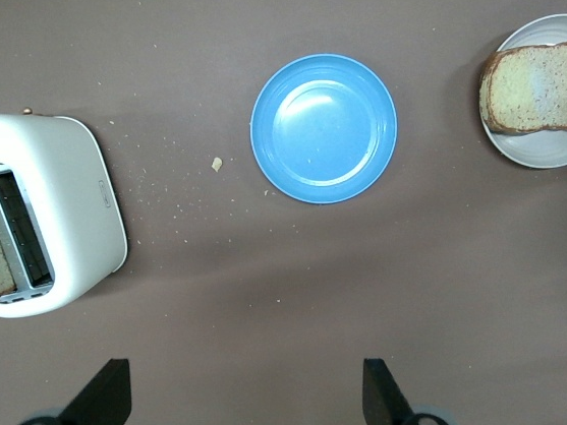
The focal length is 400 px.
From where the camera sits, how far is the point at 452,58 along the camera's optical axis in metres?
0.55

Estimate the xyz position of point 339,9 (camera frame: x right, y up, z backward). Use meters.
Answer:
(0.075, 0.273, -0.532)

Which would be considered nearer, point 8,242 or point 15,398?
point 8,242

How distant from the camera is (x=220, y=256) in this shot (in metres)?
0.59

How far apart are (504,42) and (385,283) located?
1.202ft

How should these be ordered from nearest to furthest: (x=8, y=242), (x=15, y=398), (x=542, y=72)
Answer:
(x=8, y=242)
(x=542, y=72)
(x=15, y=398)

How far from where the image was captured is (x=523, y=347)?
628 millimetres

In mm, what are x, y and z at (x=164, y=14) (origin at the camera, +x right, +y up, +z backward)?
(-160, 266, -526)

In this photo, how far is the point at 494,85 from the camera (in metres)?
0.51

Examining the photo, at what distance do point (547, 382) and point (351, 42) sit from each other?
616 millimetres

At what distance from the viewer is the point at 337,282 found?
60.2cm

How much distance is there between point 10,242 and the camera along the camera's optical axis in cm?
41.8

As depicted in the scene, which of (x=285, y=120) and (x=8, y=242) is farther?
(x=285, y=120)

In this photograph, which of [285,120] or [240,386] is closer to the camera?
[285,120]

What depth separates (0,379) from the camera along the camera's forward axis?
0.62 meters

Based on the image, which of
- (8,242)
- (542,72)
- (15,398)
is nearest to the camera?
(8,242)

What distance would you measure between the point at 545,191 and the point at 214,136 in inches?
19.23

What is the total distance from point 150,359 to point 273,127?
410mm

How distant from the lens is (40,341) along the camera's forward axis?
0.61 metres

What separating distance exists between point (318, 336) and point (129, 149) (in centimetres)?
39.8

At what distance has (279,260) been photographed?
59.3 cm

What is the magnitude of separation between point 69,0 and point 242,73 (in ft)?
0.82

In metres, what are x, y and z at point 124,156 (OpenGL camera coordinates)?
(-0.227, 0.081, -0.558)
